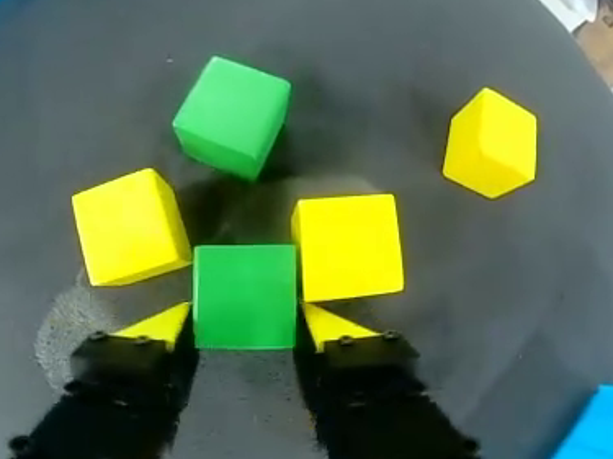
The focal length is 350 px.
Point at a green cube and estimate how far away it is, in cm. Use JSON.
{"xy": [244, 298], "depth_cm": 9.1}
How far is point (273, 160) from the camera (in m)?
0.130
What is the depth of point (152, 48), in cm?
14.6
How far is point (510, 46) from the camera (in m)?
0.144
